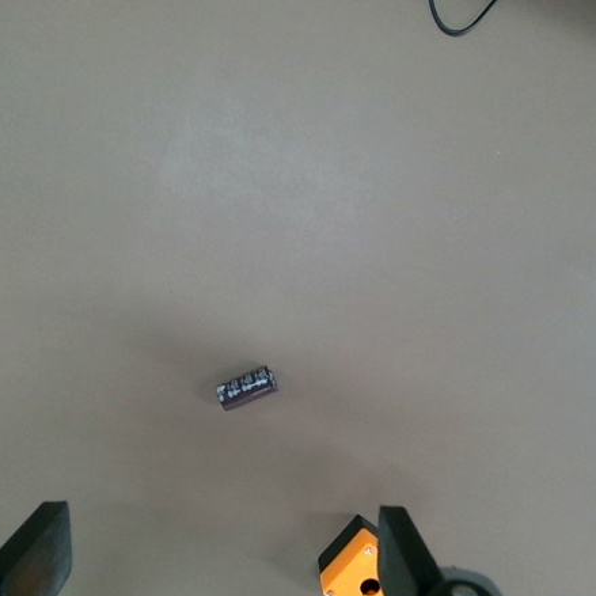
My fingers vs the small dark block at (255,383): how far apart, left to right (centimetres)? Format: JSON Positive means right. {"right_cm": 0.6}
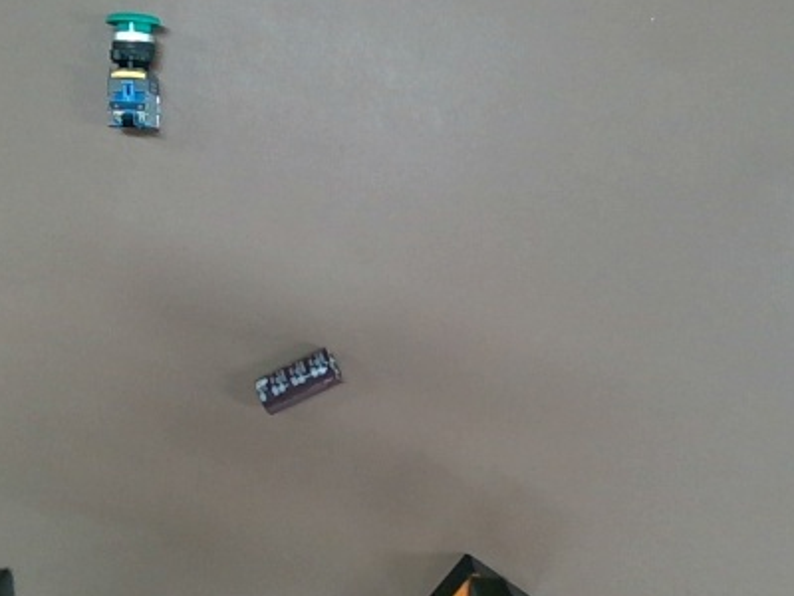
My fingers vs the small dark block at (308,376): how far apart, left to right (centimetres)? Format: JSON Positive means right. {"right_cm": 2.2}
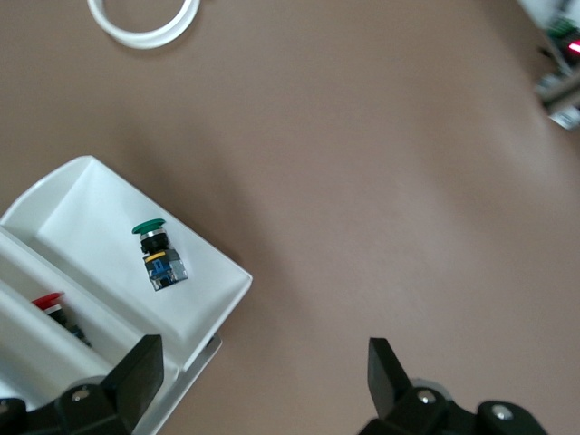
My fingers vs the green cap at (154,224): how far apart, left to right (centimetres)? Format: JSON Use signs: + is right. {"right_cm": -14.2}
